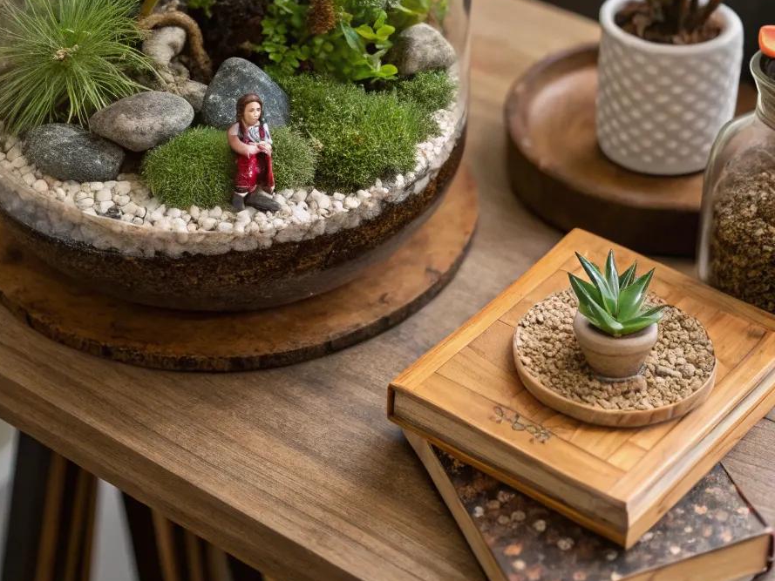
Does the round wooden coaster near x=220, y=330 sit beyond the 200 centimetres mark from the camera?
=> no
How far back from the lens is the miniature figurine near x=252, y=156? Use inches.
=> 37.3 inches from the camera.
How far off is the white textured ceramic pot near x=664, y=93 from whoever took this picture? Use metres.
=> 1.085 metres.
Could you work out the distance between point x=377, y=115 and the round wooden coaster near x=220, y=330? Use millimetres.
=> About 127 millimetres.
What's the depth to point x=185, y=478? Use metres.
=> That's 0.944 metres.
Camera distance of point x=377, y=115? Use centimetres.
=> Looks like 99.0 centimetres.
